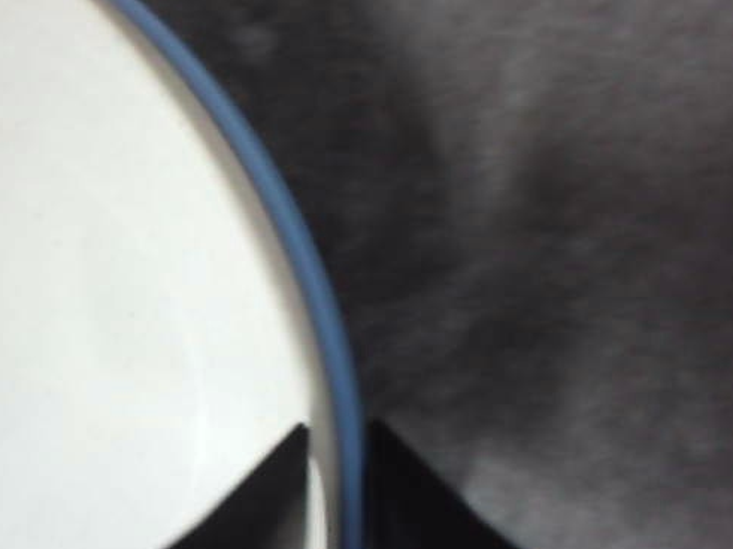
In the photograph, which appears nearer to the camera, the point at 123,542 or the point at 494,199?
the point at 494,199

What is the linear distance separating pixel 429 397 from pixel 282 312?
3.2cm

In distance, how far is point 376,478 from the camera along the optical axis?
0.350 feet

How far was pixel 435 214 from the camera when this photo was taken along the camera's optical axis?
12.1cm

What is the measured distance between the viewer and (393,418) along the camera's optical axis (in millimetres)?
131

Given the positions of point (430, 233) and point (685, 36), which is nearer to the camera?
point (685, 36)

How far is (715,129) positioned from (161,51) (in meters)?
0.094

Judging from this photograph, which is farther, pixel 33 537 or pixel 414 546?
pixel 33 537

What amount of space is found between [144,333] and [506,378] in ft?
0.256

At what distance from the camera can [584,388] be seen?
0.379 feet

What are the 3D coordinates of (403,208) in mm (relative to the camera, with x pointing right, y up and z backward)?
(7, 12, -123)

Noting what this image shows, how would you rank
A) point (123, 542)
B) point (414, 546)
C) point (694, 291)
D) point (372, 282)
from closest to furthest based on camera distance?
point (414, 546) < point (694, 291) < point (372, 282) < point (123, 542)

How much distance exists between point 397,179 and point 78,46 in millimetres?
71

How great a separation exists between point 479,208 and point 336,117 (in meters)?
0.032

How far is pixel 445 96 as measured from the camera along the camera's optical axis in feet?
0.381

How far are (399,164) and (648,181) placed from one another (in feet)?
0.134

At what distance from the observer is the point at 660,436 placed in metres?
0.112

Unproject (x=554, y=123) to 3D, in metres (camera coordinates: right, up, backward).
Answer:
(0.030, 0.024, -0.110)

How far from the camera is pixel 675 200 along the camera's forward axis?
0.105 meters

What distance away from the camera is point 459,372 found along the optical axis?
0.124 m

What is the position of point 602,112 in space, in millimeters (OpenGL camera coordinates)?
(37, 25, -107)

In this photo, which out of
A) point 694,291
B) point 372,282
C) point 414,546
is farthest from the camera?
point 372,282

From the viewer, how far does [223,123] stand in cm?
12.4
